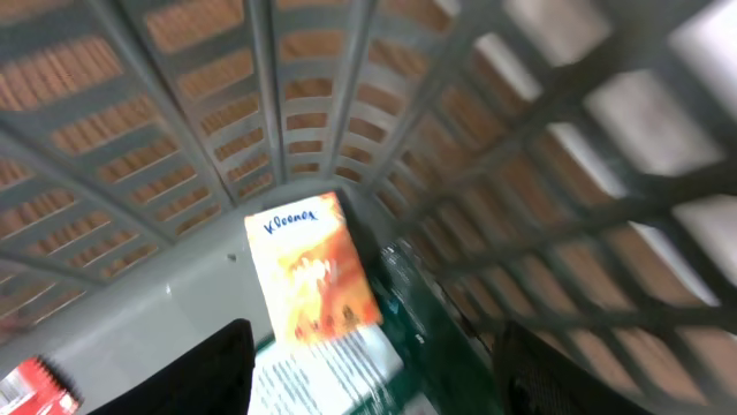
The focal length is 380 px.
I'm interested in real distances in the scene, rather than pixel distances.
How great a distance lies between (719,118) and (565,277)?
0.072 meters

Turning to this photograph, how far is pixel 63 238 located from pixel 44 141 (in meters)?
0.054

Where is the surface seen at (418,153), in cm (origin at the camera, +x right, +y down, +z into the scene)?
(2.0, -2.4, 16.4)

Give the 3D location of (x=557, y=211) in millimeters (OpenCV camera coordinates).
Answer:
(60, 1, 121)

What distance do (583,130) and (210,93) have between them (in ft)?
0.369

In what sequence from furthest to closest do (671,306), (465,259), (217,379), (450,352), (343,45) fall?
(450,352), (465,259), (343,45), (671,306), (217,379)

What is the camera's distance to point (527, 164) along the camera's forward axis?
0.120 meters

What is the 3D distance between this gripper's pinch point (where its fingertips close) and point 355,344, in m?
0.113

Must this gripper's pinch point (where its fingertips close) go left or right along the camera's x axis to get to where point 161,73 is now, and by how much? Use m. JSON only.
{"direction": "left", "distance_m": 0.057}

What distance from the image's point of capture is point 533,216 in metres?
0.130

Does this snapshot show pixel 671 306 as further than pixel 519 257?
No

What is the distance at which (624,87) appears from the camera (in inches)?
3.38

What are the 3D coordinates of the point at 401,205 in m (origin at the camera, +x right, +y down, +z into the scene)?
(0.016, -0.001, 0.201)

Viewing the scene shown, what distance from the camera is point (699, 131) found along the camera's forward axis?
7.9 cm

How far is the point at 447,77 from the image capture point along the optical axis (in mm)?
125

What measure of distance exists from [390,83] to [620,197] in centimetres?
8.5

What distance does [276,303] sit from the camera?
0.181m

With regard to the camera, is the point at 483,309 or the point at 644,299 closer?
the point at 644,299

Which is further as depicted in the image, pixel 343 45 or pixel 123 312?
pixel 123 312

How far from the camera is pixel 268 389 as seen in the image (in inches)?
7.39

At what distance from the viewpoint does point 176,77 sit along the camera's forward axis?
10.7cm

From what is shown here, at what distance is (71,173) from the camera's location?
0.366 ft

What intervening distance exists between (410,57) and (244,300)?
0.153m

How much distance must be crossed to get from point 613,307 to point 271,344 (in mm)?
157

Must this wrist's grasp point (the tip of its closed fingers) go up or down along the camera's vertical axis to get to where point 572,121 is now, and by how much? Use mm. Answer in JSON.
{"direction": "up", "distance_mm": 57}

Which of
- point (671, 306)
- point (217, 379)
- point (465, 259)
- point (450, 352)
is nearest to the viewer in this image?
point (217, 379)

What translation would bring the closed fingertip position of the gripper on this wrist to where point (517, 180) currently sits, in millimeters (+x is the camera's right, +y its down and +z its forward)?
(51, -43, 32)
